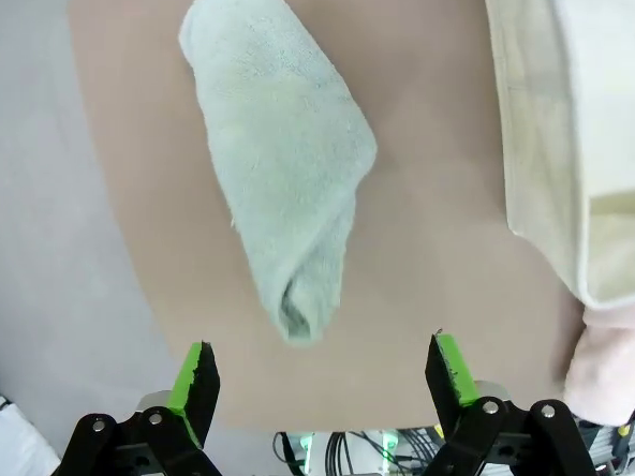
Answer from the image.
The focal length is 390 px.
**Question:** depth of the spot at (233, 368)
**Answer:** around 44.3 cm

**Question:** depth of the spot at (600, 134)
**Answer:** around 27.7 cm

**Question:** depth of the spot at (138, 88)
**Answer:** around 31.1 cm

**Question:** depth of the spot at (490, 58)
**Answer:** around 27.3 cm

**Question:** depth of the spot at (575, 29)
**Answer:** around 24.4 cm

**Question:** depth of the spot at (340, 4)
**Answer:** around 26.9 cm

